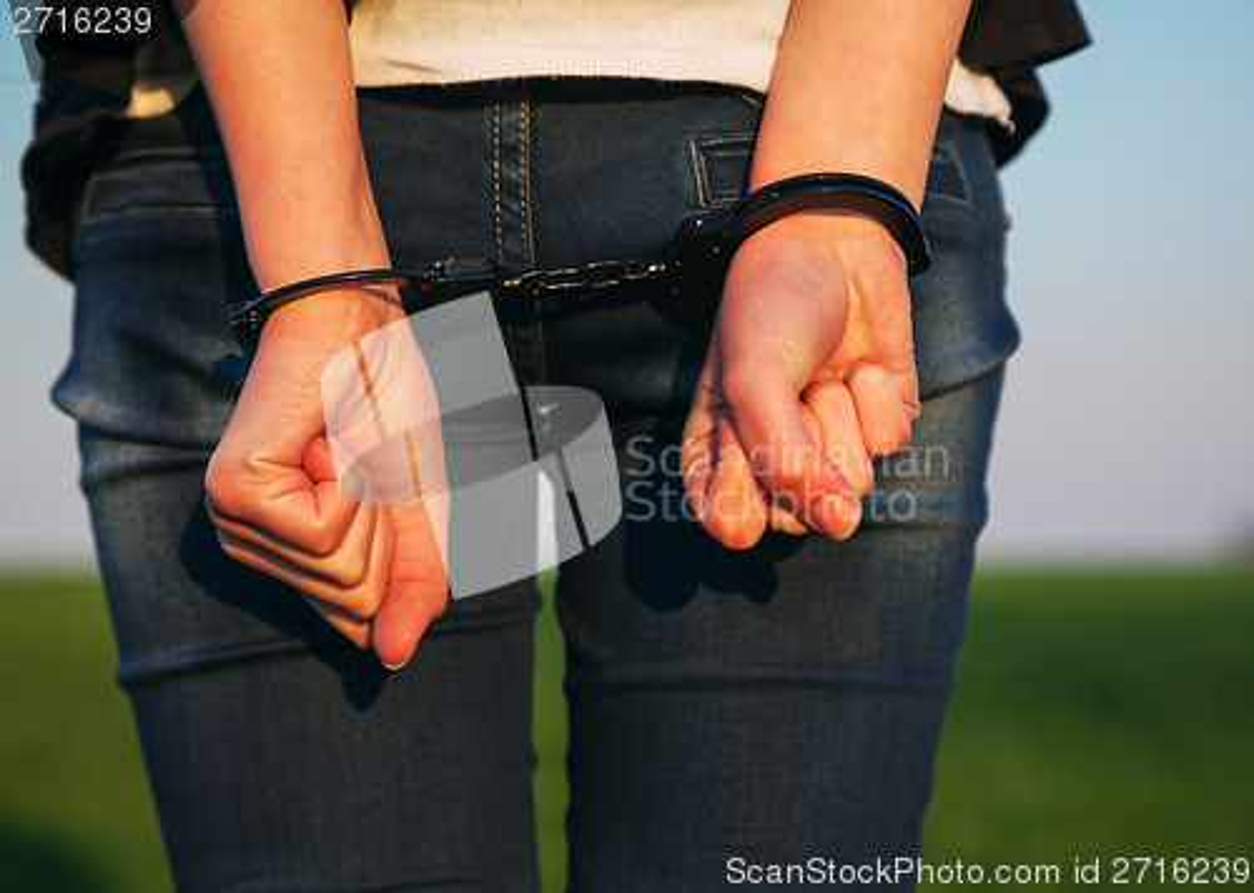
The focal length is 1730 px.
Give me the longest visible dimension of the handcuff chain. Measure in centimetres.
5.2 centimeters
